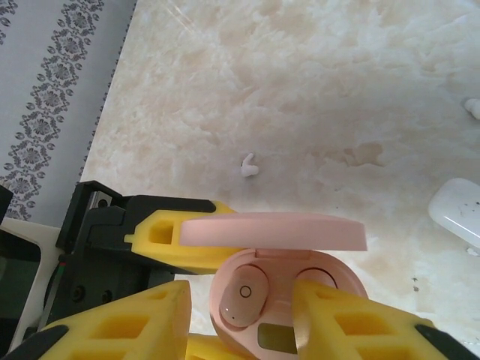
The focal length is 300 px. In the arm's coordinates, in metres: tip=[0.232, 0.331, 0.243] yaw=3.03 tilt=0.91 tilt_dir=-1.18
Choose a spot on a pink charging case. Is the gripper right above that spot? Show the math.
Pink charging case: pixel (274, 229)
Going straight down, the gripper lands at: (261, 292)
Error right in the picture ≈ 0.019 m
Error up in the picture ≈ 0.017 m
Picture right, in the arm's axes = (cos(yaw), sin(yaw)) = (cos(3.03), sin(3.03)) = (-0.994, 0.111)
Picture up, in the arm's axes = (-sin(yaw), cos(yaw)) = (-0.111, -0.994)
Move = error right × picture right + error up × picture up = 0.019 × (-0.994, 0.111) + 0.017 × (-0.111, -0.994) = (-0.021, -0.015) m
New position = tip + move = (0.232, 0.331) + (-0.021, -0.015) = (0.211, 0.316) m
Distance to move = √((-0.021)² + (-0.015)²) = 0.026 m
Lined up (within 0.02 m)? 0.026 ≥ 0.02, so no
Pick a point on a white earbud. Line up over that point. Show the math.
White earbud: pixel (248, 166)
Going straight down, the gripper lands at: (261, 292)
Error right in the picture ≈ -0.121 m
Error up in the picture ≈ 0.141 m
Picture right, in the arm's axes = (cos(yaw), sin(yaw)) = (cos(3.03), sin(3.03)) = (-0.994, 0.111)
Picture up, in the arm's axes = (-sin(yaw), cos(yaw)) = (-0.111, -0.994)
Move = error right × picture right + error up × picture up = -0.121 × (-0.994, 0.111) + 0.141 × (-0.111, -0.994) = (0.105, -0.154) m
New position = tip + move = (0.232, 0.331) + (0.105, -0.154) = (0.337, 0.177) m
Distance to move = √(0.105² + (-0.154)²) = 0.186 m
Lined up before moving (within 0.02 m)? 0.186 ≥ 0.02, so no
